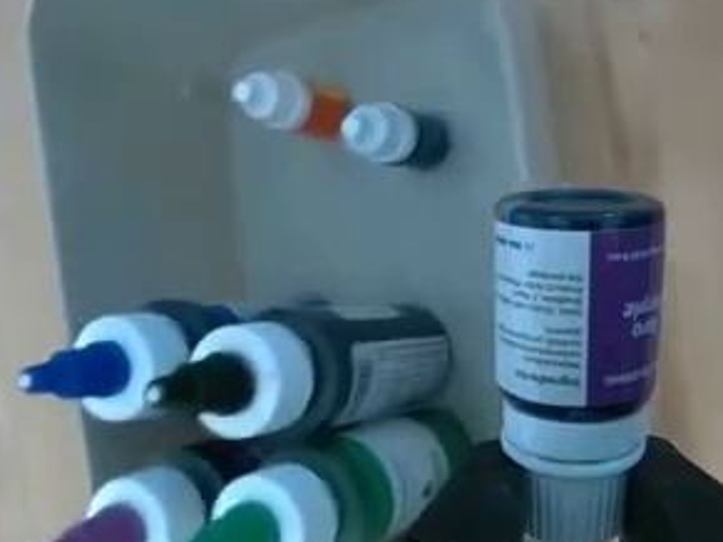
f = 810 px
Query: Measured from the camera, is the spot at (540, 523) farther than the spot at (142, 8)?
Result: No.
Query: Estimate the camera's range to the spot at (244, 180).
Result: 12.3 in.
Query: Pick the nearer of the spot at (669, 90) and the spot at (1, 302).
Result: The spot at (669, 90).
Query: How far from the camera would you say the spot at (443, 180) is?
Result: 10.7 in.
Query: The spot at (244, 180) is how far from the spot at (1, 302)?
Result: 5.5 in.
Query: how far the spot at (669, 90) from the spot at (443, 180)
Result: 3.1 in.
